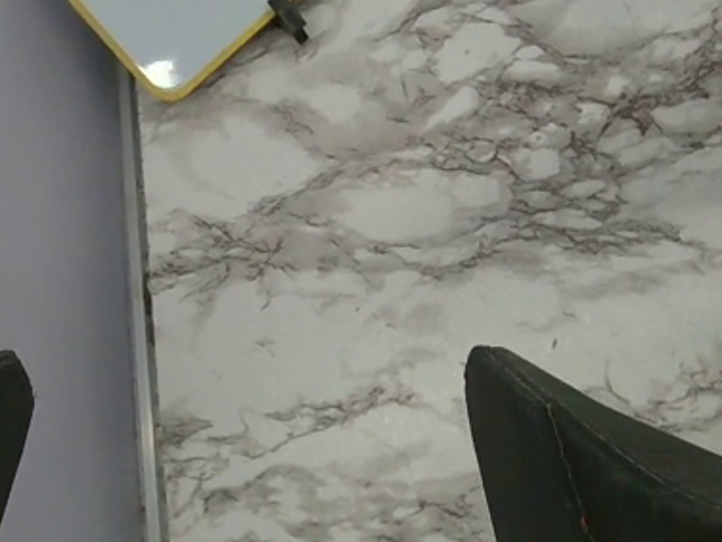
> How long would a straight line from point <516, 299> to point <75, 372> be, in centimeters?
29.8
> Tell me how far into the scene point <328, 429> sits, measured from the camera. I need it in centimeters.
49.4
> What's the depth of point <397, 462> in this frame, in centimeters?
47.8
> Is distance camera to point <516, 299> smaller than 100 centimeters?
yes
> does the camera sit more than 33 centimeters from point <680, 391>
yes
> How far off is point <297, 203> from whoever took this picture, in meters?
0.539
